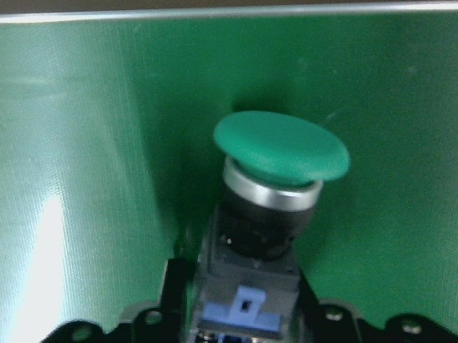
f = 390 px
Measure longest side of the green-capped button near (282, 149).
4.1 centimeters
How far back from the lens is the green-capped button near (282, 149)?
11.1 centimeters
